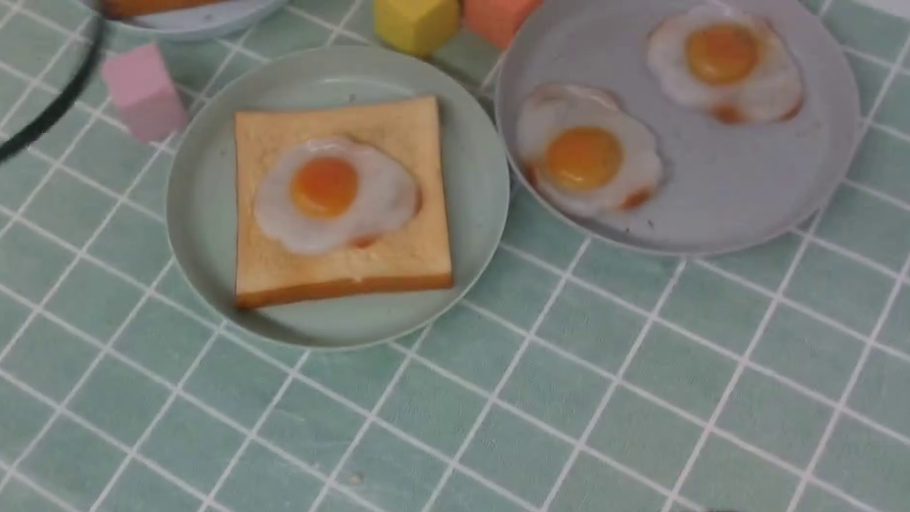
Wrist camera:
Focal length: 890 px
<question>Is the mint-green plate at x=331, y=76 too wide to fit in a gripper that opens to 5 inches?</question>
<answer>yes</answer>
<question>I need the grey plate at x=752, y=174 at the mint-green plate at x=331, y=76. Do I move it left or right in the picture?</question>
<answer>left</answer>
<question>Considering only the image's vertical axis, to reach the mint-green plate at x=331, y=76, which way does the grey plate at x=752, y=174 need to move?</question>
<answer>up</answer>
